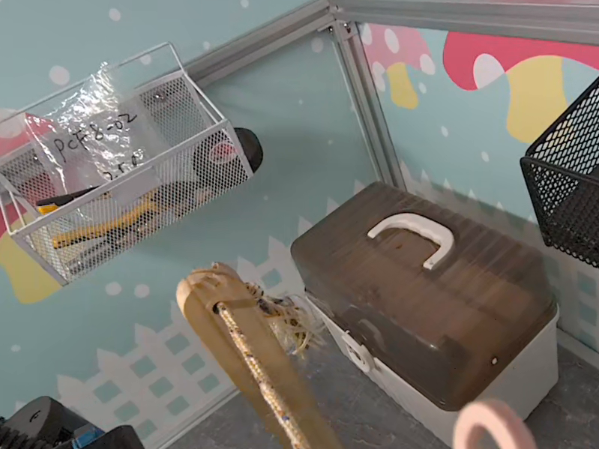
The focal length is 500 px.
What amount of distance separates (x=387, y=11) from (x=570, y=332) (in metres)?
0.480

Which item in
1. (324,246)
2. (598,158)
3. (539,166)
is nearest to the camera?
(539,166)

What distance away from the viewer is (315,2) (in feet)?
2.597

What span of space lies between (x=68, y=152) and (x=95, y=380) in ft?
1.133

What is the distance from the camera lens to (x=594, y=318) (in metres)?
0.600

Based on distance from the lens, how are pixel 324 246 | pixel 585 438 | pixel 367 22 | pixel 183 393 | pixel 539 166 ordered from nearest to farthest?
pixel 539 166 → pixel 585 438 → pixel 324 246 → pixel 367 22 → pixel 183 393

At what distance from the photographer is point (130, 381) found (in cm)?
85.8

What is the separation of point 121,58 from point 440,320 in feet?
1.689

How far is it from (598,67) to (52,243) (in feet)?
1.928

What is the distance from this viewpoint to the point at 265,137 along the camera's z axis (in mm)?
834

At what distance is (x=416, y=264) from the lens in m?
0.566

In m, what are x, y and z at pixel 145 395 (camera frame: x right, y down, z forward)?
(-0.241, 0.266, 0.874)

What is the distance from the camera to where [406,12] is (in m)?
0.632

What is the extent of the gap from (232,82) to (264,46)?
0.066 meters

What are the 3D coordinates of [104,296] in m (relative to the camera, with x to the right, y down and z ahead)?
(-0.270, 0.104, 0.806)

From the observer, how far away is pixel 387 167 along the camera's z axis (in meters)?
0.911

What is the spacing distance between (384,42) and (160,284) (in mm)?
480

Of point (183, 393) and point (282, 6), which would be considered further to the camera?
point (183, 393)

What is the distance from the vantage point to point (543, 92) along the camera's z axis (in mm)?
525

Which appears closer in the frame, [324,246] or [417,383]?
[417,383]

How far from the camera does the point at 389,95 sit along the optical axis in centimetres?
82.3

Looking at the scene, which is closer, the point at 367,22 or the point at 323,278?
the point at 323,278

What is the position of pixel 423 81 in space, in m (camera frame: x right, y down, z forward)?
(0.181, -0.187, 0.722)
